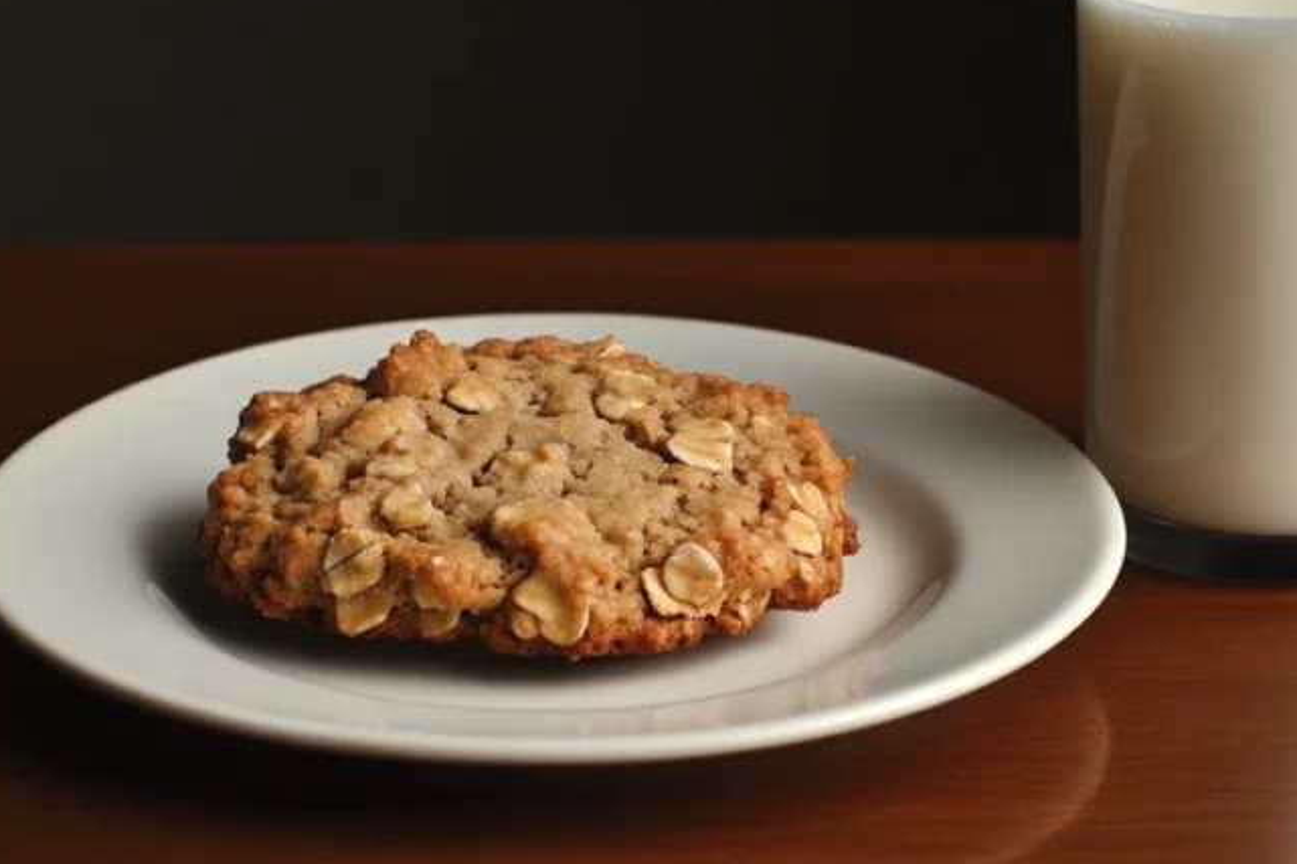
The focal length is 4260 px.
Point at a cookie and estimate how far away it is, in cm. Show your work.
Location: (529, 504)
Edges: (211, 498), (852, 516)
Apparent size = sqrt((852 - 211)^2 + (516 - 498)^2) = 641 px
Actual size ≈ 10.0 cm
Depth = focal length * actual size / apparent size = 4260 * 10.0 / 641 = 66.5 cm
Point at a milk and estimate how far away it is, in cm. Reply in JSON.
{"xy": [1273, 219], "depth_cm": 69.0}
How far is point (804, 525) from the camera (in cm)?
66.9
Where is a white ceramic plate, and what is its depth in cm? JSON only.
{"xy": [826, 672], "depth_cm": 65.2}
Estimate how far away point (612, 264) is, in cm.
87.9
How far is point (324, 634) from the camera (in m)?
0.670
